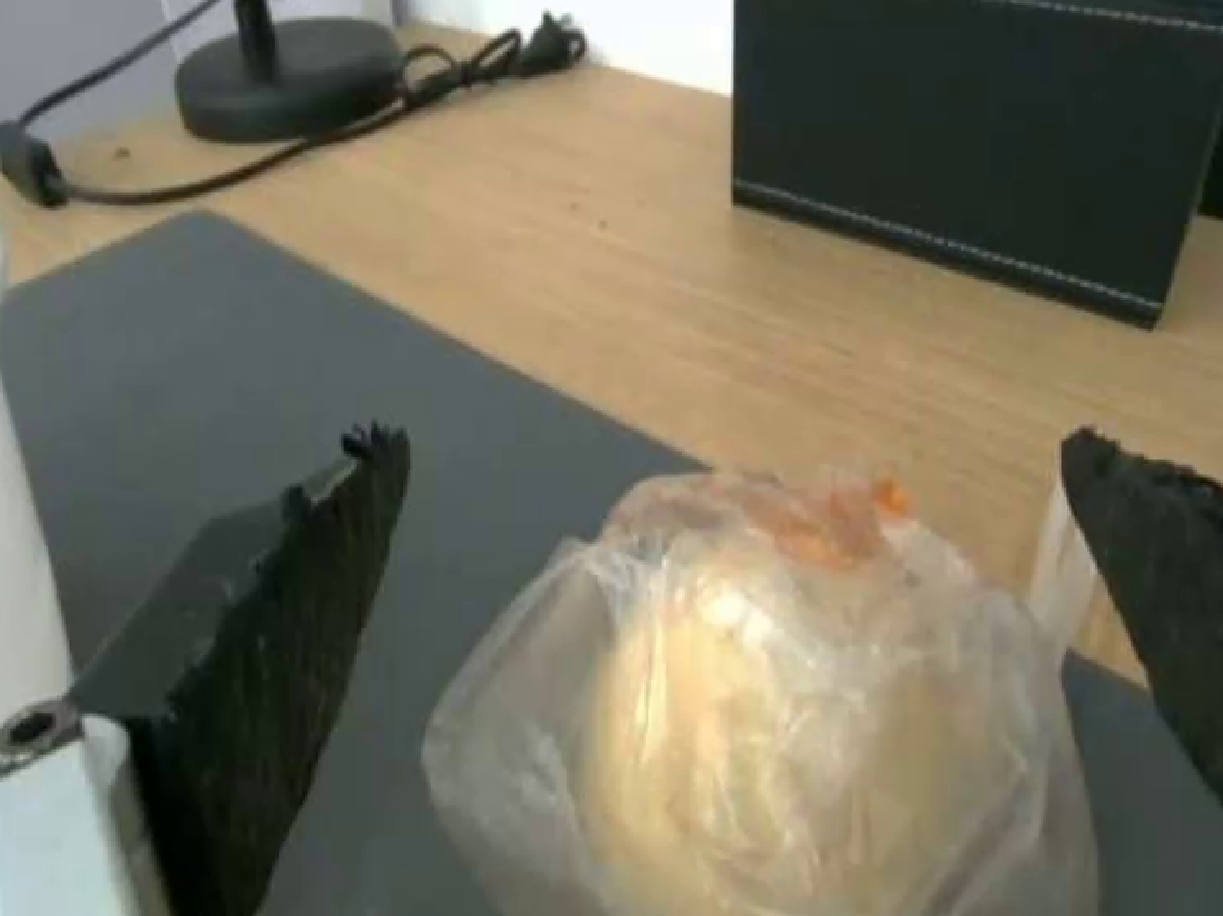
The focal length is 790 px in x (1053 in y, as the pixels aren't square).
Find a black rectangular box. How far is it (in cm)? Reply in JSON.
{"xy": [999, 95], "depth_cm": 31.9}
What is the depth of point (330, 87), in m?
0.491
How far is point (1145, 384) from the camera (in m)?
0.281
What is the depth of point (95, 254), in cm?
37.7
